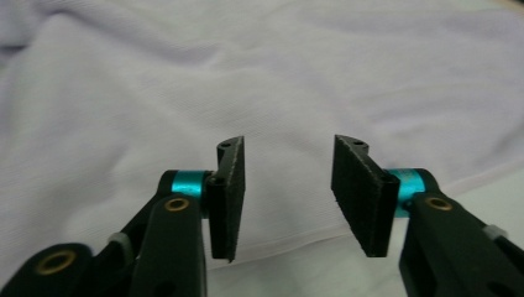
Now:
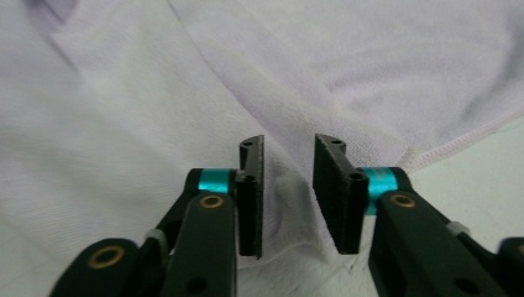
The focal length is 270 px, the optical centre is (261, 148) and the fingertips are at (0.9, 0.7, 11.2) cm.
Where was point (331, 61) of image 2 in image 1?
[374, 96]
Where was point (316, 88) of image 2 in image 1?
[360, 119]
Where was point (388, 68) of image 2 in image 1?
[426, 104]
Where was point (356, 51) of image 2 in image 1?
[397, 88]
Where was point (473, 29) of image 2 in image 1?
[502, 73]
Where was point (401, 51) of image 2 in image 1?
[437, 90]
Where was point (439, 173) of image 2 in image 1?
[476, 200]
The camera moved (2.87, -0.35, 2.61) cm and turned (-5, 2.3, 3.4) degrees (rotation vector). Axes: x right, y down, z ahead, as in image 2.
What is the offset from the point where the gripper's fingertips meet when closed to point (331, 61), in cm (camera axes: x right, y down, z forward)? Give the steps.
Same point in image 1: (374, 96)
Lens distortion: small
With the camera's turn undone = (374, 96) rotated by (5, -2.3, -3.4) degrees = (360, 66)
Parallax in x = 360 - 331 = 29 px
Pixels from centre = 360 - 261 = 99 px
Depth = (focal length * move right - pixels from centre * move ahead) / parallax = (270 * 2.87 - 99 * 2.61) / 29 = (774.9 - 258.39) / 29 = 516.51 / 29 = 17.8 cm
Right of the camera = (x - centre x) * depth / focal length = (331 - 261) * 17.8 / 270 = 4.6 cm
Down from the camera = (y - centre y) * depth / focal length = (61 - 148) * 17.8 / 270 = -5.7 cm
From the fingertips = (right, down, depth) - fingertips = (4.6, -5.7, 17.8) - (0.9, 0.7, 11.2) = (3.7, -6.4, 6.6) cm
Between the fingers? no
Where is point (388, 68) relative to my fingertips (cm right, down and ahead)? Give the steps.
Same point in image 1: (426, 104)
Lens distortion: small
With the camera's turn undone = (426, 104) rotated by (5, -2.3, -3.4) degrees = (411, 71)
Parallax in x = 411 - 388 = 23 px
Pixels from centre = 411 - 261 = 150 px
Depth = (focal length * move right - pixels from centre * move ahead) / parallax = (270 * 2.87 - 150 * 2.61) / 23 = (774.9 - 391.5) / 23 = 383.4 / 23 = 16.7 cm
Right of the camera = (x - centre x) * depth / focal length = (388 - 261) * 16.7 / 270 = 7.9 cm
Down from the camera = (y - centre y) * depth / focal length = (68 - 148) * 16.7 / 270 = -4.9 cm
From the fingertips = (right, down, depth) - fingertips = (7.9, -4.9, 16.7) - (0.9, 0.7, 11.2) = (7.0, -5.6, 5.5) cm
Between the fingers? no
